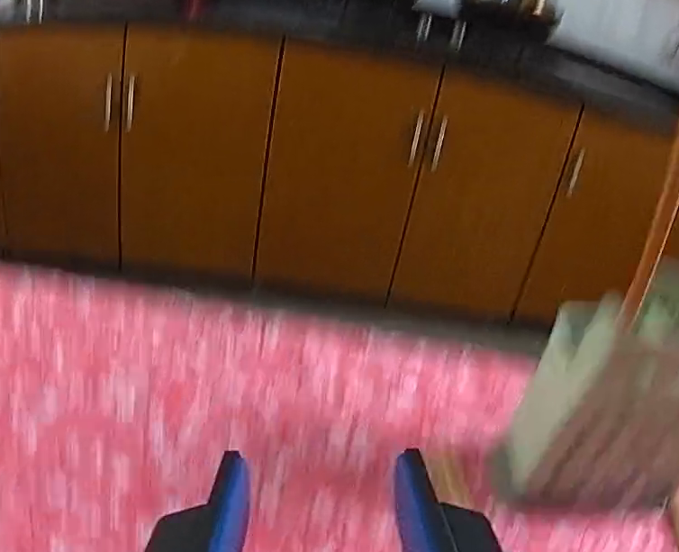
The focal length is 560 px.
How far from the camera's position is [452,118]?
51.17 inches

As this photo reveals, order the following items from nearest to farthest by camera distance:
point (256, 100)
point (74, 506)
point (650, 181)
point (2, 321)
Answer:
point (74, 506) < point (2, 321) < point (256, 100) < point (650, 181)

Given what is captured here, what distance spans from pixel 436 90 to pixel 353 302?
643 mm

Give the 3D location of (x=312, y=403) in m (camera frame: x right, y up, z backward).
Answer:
(-0.017, -0.081, -0.346)

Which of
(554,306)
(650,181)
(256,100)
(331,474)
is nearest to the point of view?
(331,474)

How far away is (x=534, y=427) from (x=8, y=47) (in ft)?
4.790

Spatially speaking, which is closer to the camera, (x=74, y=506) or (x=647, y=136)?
(x=74, y=506)

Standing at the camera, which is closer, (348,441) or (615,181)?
(348,441)

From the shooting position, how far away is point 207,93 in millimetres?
1258

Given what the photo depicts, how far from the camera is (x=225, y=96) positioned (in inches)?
49.75

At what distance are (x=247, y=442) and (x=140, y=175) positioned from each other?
120.2 cm

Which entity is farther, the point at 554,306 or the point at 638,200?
the point at 554,306

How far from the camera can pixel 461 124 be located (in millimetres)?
1308

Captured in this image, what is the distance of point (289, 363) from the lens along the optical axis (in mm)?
376

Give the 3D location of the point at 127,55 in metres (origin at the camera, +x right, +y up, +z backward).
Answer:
(-0.503, 0.544, -1.196)

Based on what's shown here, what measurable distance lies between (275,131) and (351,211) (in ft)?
0.936

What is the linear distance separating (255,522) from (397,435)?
0.112m

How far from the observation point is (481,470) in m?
0.321

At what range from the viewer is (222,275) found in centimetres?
151.6

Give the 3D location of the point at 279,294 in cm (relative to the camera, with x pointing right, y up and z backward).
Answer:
(-17.1, -5.3, -157.6)

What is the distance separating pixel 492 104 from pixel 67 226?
3.847 ft

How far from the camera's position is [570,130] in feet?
4.294

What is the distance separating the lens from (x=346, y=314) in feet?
5.083
